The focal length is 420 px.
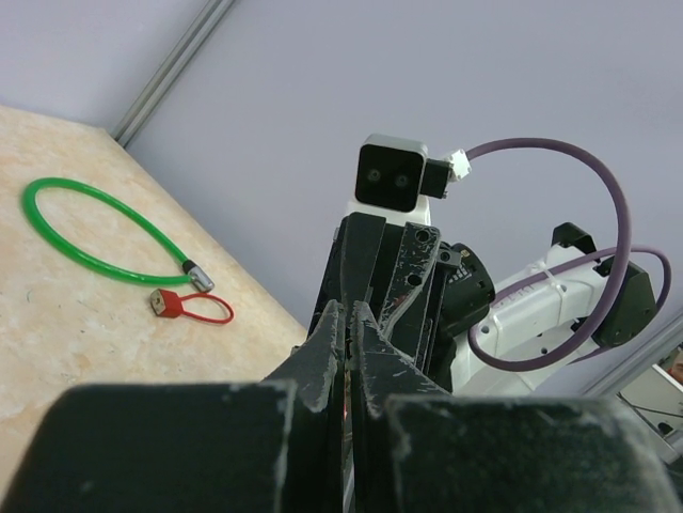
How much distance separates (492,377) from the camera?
1.514ft

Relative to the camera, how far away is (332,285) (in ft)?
0.79

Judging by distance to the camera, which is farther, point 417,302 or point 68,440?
point 417,302

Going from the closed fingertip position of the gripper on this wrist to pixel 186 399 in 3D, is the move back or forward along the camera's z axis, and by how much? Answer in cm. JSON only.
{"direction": "back", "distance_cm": 11.5}

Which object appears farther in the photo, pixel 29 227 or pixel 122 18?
pixel 122 18

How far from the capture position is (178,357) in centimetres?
48.9

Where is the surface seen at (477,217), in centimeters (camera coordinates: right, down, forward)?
(24.1, -7.3, 76.8)

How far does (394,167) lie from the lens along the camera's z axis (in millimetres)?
262

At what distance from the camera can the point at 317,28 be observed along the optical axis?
77.8 centimetres

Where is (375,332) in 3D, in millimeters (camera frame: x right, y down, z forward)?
(7, 20, 112)

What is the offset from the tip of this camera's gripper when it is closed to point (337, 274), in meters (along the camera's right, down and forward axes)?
(-0.006, -0.009, 0.091)

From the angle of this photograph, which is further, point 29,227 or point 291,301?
point 291,301

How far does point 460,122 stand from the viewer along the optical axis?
752 millimetres

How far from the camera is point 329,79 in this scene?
0.79m

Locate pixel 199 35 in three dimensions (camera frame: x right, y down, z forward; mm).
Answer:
(-288, -430, 803)

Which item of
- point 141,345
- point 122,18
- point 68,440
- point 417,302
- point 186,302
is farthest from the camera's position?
point 122,18

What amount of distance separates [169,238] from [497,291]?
0.53 m

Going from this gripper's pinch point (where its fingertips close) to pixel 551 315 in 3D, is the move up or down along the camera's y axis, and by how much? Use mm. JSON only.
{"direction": "down", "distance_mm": 36}

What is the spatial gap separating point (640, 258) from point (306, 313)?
611 millimetres

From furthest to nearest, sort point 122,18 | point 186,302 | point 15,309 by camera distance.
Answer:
point 122,18
point 186,302
point 15,309

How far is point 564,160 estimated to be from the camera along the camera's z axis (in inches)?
28.74

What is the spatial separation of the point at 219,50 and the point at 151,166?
0.27m

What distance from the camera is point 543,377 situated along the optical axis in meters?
0.45

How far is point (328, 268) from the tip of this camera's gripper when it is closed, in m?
0.11

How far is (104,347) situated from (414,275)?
1.162 feet

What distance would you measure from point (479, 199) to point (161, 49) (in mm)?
665

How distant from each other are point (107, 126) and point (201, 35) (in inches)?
10.30
